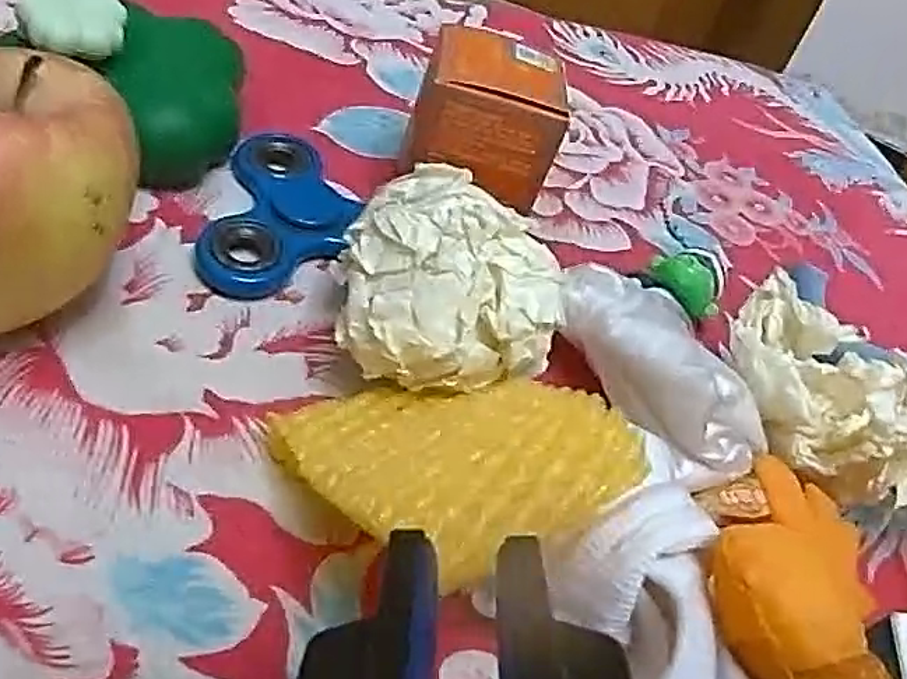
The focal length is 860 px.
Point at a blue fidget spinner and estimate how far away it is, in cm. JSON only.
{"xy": [271, 218], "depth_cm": 24.7}
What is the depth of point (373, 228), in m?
0.206
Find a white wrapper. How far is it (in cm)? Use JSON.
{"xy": [663, 358], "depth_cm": 21.6}
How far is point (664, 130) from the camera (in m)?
0.375
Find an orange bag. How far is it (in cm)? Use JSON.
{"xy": [802, 602], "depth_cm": 14.9}
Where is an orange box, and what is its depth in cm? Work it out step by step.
Position in the image: (488, 113)
Endpoints: (421, 89), (561, 142)
Apparent size = √((561 − 421)² + (142 − 89)²) = 150 px
Actual size ≈ 4.6 cm
Depth = focal length × actual size ÷ apparent size = 860 × 4.6 ÷ 150 = 26.4 cm
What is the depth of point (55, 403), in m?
0.192
